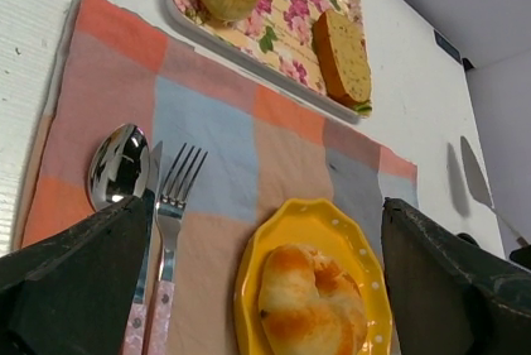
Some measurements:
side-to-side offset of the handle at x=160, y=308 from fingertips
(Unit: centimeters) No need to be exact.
About 7 cm to the left.
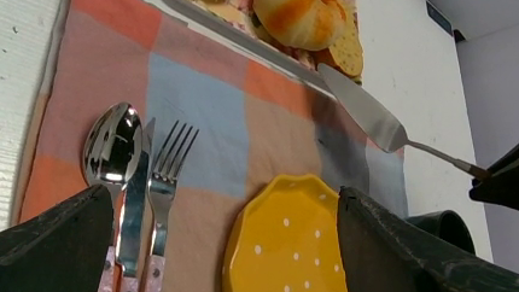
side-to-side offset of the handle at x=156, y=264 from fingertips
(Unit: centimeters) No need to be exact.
About 5 cm to the left.
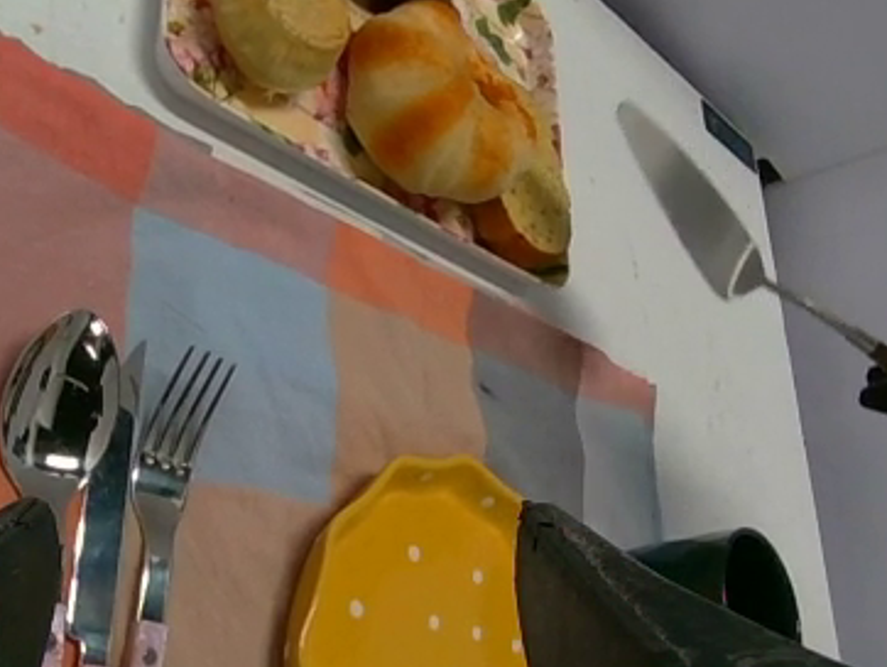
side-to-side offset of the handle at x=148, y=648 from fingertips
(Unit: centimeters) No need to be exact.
About 5 cm to the left.
